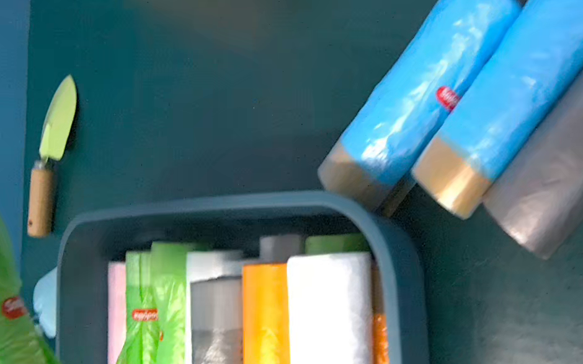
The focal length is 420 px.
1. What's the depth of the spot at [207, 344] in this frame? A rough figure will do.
~27 cm
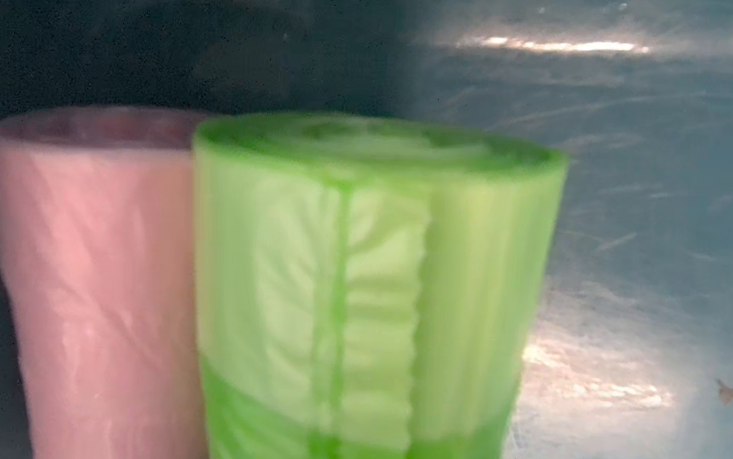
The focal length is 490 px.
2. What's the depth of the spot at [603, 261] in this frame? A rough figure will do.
~11 cm
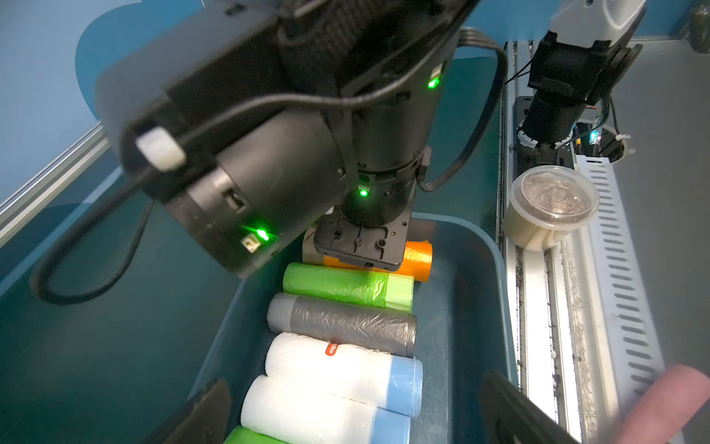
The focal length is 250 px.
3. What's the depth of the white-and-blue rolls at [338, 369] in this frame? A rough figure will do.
~22 cm
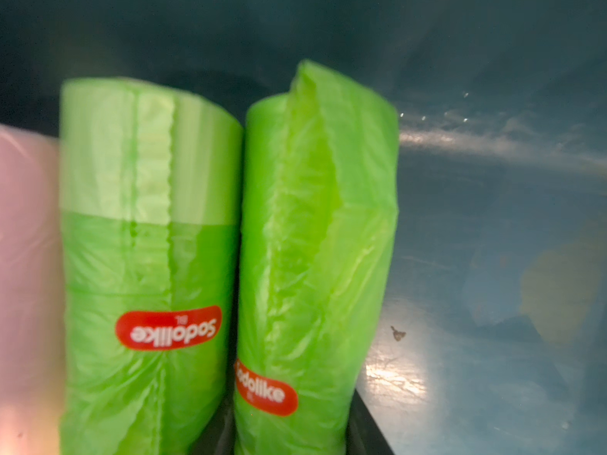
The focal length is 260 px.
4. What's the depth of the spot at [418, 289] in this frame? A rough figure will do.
~11 cm
